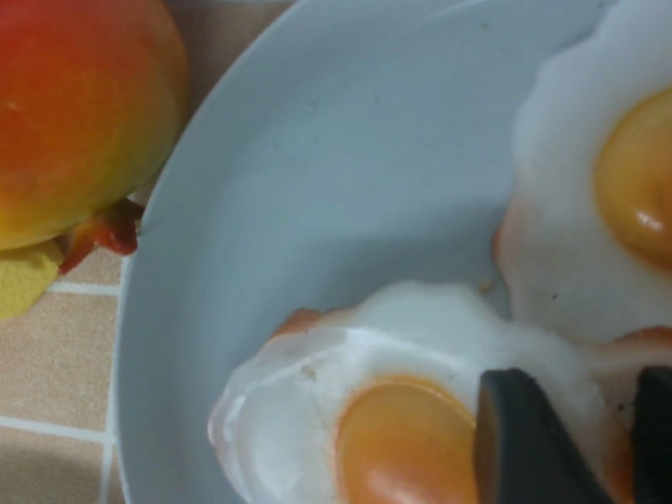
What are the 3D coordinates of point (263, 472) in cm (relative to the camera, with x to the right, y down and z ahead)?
(-1.6, 4.8, 14.8)

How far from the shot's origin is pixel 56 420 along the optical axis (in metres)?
0.196

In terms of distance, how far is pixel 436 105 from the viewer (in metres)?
0.161

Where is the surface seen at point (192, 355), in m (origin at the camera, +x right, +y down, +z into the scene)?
(-0.037, 0.027, 0.173)

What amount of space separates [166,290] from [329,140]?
0.055m

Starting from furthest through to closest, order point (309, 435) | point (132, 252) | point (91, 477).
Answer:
point (91, 477) → point (132, 252) → point (309, 435)

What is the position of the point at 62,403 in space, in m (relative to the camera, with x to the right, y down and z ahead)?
(-0.080, 0.044, 0.196)

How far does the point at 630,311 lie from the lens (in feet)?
0.427

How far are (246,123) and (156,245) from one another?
3.7 cm

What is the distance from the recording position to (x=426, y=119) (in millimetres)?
162

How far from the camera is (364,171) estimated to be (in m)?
0.167

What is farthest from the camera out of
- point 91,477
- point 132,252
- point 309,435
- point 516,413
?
point 91,477

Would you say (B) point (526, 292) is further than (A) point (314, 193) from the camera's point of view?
No

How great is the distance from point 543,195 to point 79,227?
10.6cm

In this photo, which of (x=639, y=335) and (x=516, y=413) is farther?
(x=639, y=335)

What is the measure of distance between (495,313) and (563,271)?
17 millimetres

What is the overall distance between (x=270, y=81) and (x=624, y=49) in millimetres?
77

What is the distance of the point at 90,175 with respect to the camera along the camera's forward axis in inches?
5.75

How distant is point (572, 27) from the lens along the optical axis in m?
0.146

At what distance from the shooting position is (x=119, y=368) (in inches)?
6.51

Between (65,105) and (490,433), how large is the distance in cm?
10.4

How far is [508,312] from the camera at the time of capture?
14.0cm

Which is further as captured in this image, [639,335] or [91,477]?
[91,477]
